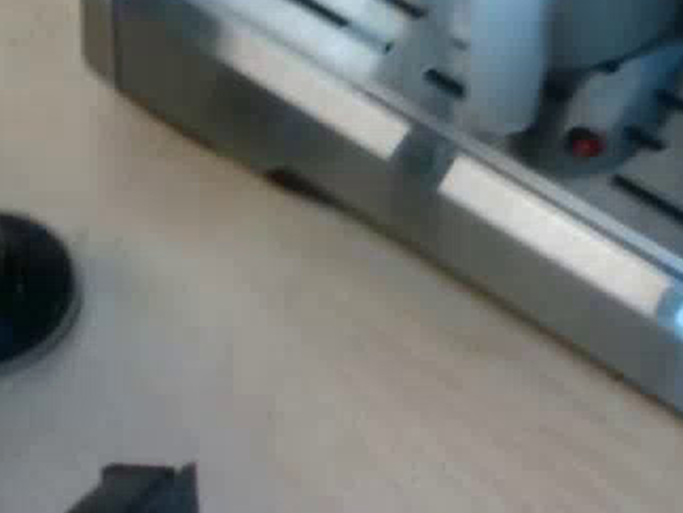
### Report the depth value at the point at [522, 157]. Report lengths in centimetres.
33.7 centimetres

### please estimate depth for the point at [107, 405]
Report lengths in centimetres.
36.9 centimetres

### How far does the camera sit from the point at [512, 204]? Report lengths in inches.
13.1 inches

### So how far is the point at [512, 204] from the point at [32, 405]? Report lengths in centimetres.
14.4 centimetres

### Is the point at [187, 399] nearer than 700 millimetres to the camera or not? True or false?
true

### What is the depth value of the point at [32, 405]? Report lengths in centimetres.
37.1 centimetres

